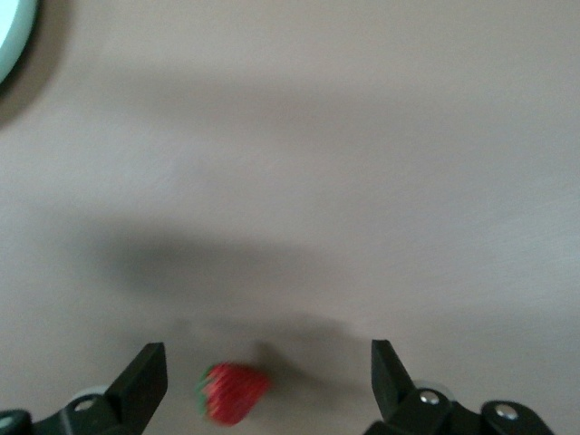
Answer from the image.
| the small red strawberry located at (x=230, y=389) est. width (cm) | 3 |
| the small red strawberry located at (x=230, y=389) camera distance (cm) | 18 |
